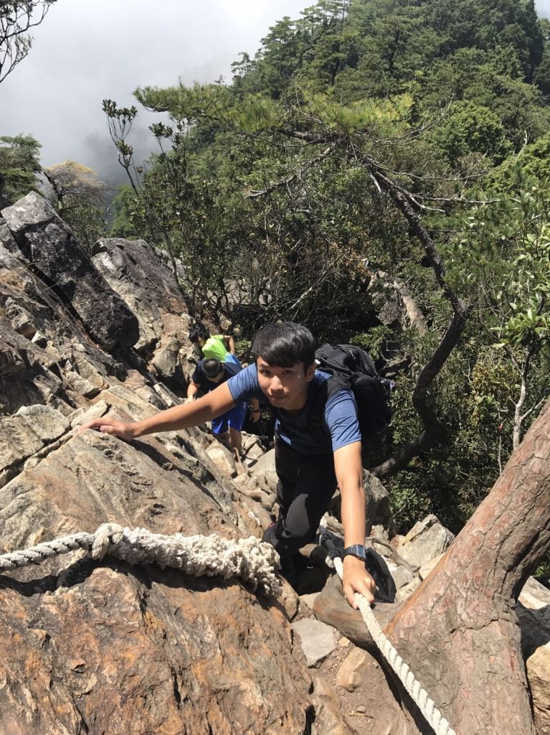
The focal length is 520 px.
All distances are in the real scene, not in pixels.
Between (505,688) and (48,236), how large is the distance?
10221mm

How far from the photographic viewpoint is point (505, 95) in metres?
53.6

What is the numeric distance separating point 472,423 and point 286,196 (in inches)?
333

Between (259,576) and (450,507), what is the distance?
10676mm

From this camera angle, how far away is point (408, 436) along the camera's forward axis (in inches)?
528

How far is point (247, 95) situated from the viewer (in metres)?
11.1

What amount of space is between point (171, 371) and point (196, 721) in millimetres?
9854

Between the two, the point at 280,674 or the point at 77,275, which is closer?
the point at 280,674

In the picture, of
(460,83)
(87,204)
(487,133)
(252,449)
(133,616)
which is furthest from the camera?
(460,83)

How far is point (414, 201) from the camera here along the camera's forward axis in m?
10.0

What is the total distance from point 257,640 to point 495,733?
130cm

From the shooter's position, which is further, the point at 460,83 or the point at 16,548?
the point at 460,83

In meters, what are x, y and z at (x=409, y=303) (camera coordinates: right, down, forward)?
(4.67, -2.22, 18.06)

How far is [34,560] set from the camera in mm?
2504

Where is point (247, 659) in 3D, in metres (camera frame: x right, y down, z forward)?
(-0.15, 1.61, 2.88)

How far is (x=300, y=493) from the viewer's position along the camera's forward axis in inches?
164

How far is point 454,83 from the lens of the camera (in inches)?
2051

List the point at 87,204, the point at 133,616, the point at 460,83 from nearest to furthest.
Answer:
the point at 133,616 < the point at 87,204 < the point at 460,83

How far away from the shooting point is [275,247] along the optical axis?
15727mm

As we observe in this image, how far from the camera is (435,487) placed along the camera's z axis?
1343cm

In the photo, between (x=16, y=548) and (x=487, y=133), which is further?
(x=487, y=133)

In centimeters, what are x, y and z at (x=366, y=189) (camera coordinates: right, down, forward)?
(298, -577, 1695)

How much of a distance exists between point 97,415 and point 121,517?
1.27 meters
